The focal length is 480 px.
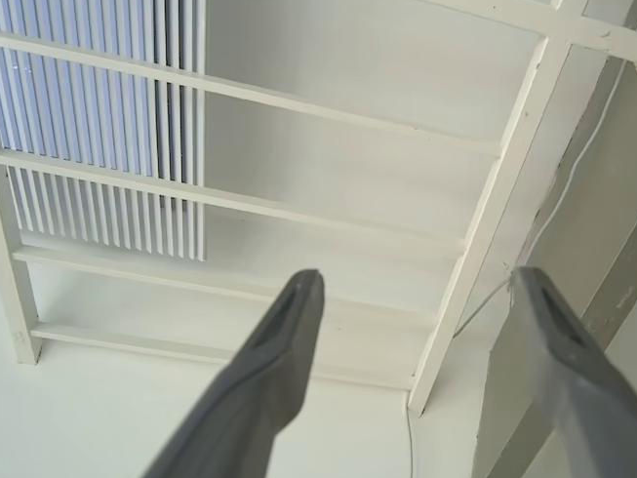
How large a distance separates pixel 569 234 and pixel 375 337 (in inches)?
19.47

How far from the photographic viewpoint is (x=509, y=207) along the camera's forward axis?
1006 mm

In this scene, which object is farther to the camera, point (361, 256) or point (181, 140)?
point (361, 256)

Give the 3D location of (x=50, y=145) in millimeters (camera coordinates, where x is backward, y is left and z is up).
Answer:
(-1013, 513, 180)

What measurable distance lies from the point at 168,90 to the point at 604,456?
3.133 feet

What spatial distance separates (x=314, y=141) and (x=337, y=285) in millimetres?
344

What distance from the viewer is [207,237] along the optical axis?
107.5 cm

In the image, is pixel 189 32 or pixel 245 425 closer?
pixel 245 425

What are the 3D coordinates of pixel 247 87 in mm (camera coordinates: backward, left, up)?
(-741, 104, 225)

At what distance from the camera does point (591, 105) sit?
818 mm

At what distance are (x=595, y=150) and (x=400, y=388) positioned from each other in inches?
25.43

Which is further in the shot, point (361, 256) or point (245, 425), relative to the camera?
point (361, 256)

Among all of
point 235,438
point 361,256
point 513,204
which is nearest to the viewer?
point 235,438

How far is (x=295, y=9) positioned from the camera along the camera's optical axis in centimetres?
91.0

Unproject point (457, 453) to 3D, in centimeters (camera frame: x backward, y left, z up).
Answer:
(-107.2, -32.3, -50.4)

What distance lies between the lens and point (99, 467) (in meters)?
1.076

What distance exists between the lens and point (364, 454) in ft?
3.481

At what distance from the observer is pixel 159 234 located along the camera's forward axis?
1062mm

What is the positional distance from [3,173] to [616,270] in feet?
3.396

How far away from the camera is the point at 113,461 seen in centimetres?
107.9

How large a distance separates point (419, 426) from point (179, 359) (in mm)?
564

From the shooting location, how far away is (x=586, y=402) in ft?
0.224

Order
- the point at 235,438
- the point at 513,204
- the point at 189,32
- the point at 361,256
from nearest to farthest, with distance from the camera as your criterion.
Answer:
the point at 235,438 → the point at 189,32 → the point at 513,204 → the point at 361,256
